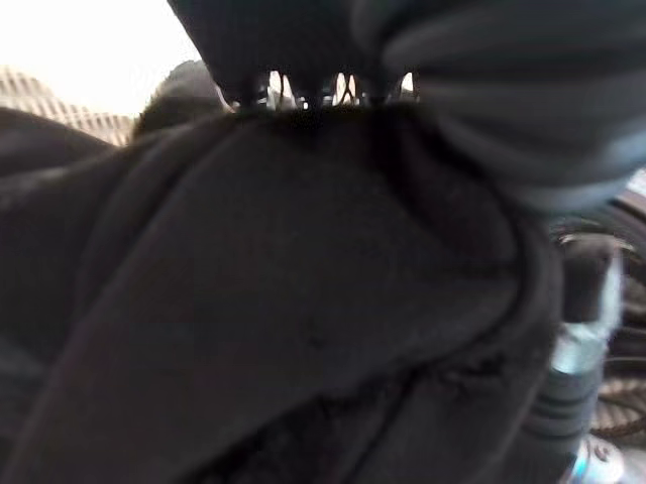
Estimate depth: the spot at <548, 173>. -> 6 centimeters
Work out how far the spot at <79, 447> is from the camera's viewpoint. -> 6 centimeters
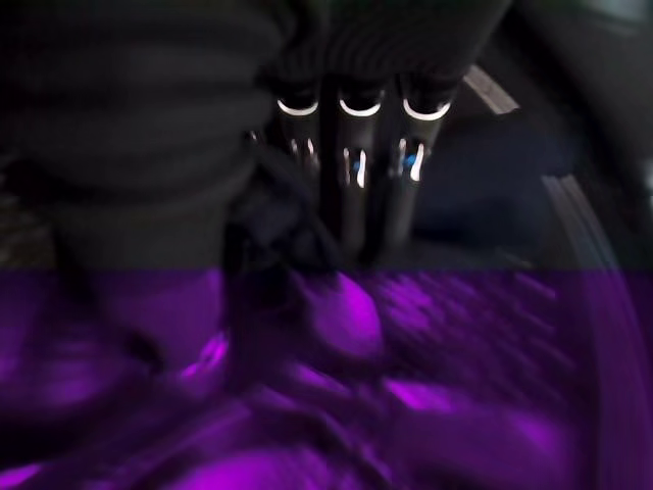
Estimate depth: the spot at <349, 57>. -> 6 centimeters
Work out how far the spot at <332, 395> is from the camera's viewpoint. -> 9 centimeters
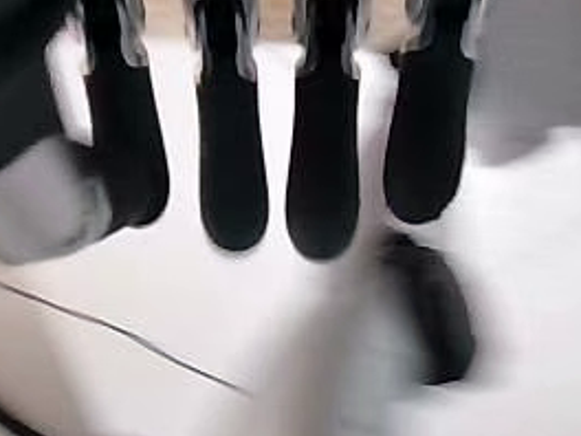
Estimate depth: the spot at <392, 172>. -> 15 centimeters
Work out how far the spot at <320, 69> is from the camera's viewpoint. -> 14 centimeters
